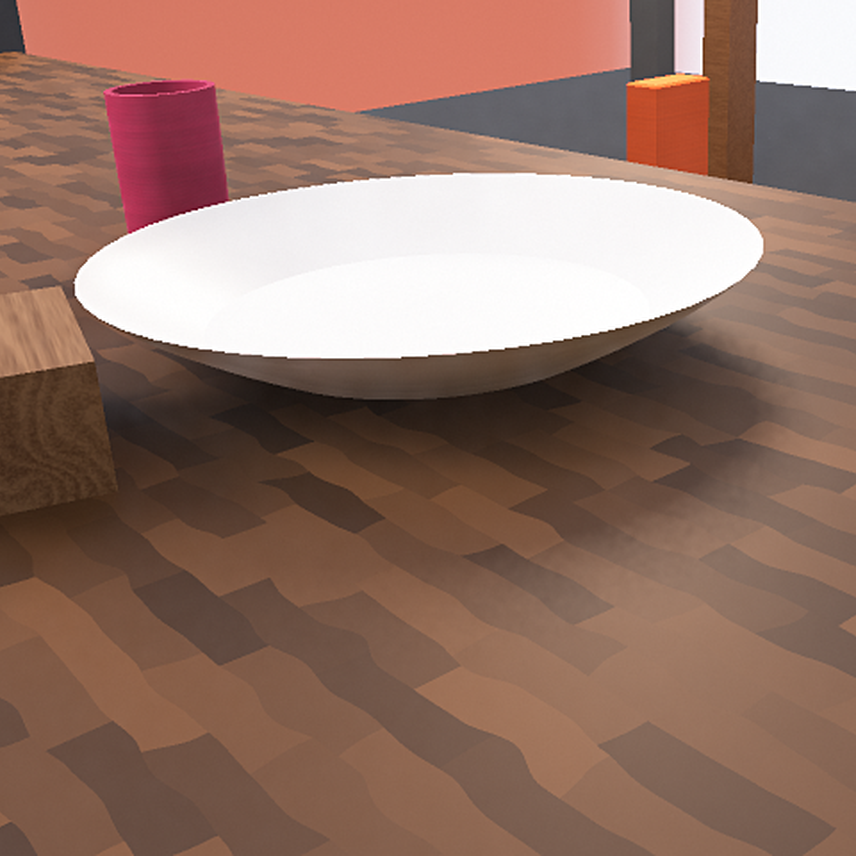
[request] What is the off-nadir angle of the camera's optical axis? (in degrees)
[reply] 67
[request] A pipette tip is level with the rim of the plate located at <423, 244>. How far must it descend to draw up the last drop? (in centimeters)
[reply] 2.5
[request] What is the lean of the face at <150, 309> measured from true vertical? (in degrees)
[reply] 58
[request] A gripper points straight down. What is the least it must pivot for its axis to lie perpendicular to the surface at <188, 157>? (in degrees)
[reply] 90
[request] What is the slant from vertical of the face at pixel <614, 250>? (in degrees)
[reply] 60
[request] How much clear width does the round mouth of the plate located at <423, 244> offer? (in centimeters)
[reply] 23.0
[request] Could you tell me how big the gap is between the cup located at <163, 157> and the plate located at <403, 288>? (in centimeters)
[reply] 5.5
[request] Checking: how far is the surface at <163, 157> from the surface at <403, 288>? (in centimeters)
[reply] 14.9
